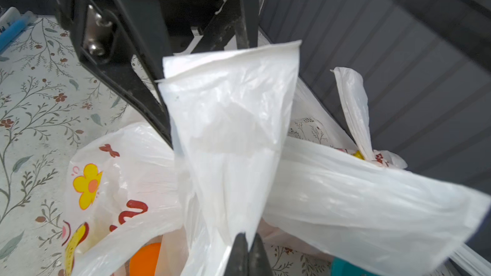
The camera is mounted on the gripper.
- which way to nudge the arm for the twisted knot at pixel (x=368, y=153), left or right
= right
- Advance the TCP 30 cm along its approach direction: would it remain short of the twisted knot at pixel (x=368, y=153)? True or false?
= False
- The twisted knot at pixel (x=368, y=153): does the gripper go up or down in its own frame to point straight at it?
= Down
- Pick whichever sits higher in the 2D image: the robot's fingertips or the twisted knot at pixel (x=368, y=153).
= The twisted knot at pixel (x=368, y=153)
